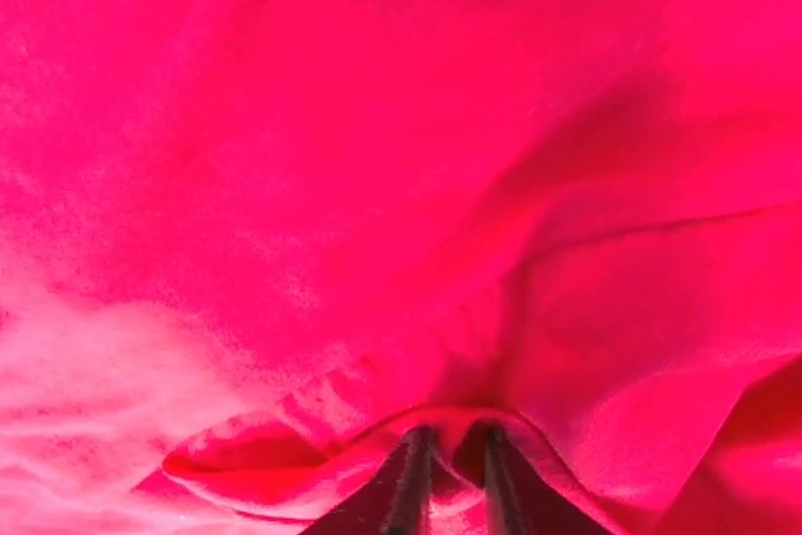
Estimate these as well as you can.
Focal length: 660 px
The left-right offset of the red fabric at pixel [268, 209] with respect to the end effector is 29 mm to the left.
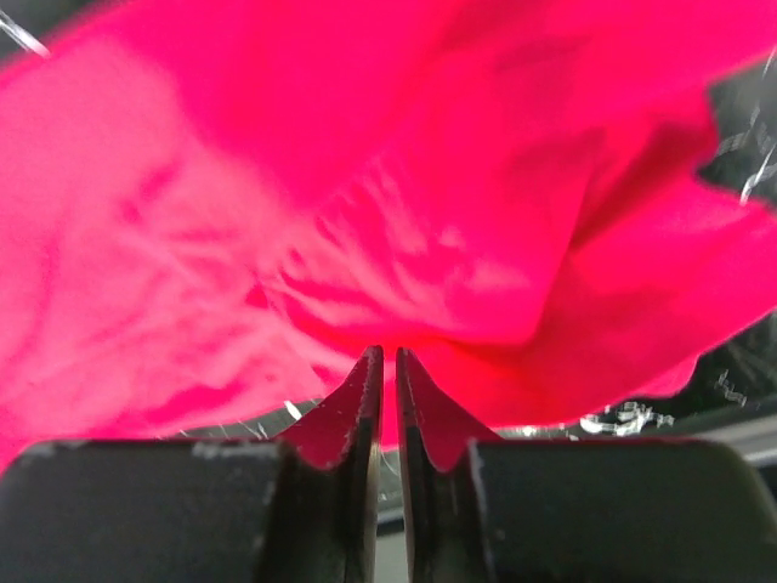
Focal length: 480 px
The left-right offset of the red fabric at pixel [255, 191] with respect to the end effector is 49 mm to the left.
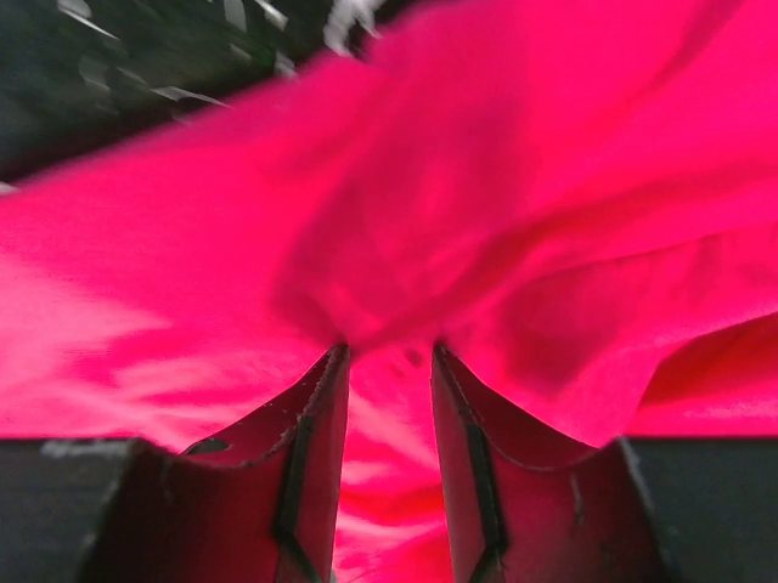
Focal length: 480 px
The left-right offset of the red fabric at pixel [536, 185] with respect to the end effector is 38 mm to the right.
